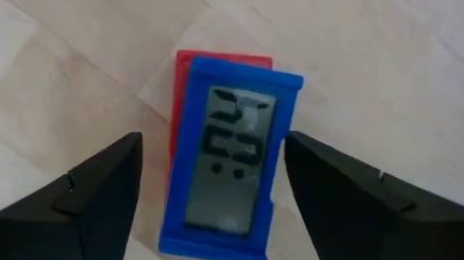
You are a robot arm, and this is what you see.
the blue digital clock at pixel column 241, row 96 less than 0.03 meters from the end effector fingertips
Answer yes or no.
Yes

